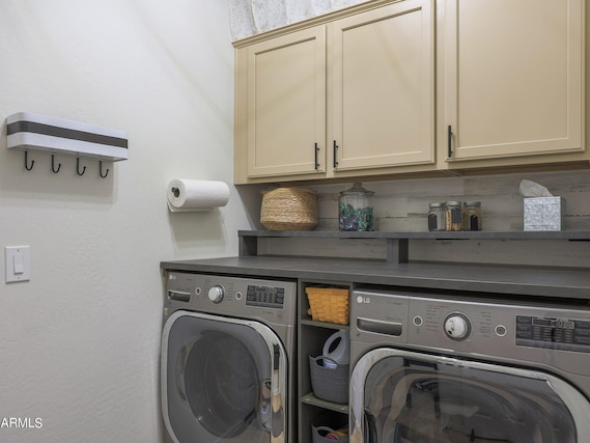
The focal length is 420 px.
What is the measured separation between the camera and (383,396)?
137cm

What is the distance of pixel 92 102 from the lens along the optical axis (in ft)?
5.67

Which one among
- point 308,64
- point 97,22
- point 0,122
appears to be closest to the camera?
point 0,122

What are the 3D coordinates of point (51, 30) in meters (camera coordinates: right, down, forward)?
(-0.92, -0.72, 1.59)

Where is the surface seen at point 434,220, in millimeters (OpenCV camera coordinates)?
(650, -5, 1936)

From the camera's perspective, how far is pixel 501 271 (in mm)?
1596

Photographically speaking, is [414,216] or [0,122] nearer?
[0,122]

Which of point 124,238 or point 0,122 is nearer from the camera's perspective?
point 0,122

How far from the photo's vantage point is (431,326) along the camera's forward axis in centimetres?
129

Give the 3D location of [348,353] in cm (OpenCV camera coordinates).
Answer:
(21, 51, 161)

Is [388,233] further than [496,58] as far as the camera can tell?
Yes

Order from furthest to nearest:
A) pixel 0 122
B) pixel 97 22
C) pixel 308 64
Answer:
pixel 308 64, pixel 97 22, pixel 0 122

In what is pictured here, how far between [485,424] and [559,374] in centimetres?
27

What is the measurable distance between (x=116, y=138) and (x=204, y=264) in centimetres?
65

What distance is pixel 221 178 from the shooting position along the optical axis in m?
2.32

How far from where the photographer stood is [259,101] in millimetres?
2309

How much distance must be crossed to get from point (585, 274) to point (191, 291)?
1568 mm

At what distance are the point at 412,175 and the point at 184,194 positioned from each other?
1.10m

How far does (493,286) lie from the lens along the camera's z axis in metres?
1.24

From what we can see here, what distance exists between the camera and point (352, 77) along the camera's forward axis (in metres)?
2.00

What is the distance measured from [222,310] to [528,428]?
3.79 feet

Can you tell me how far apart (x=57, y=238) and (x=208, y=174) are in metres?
0.84

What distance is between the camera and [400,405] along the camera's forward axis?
4.44ft
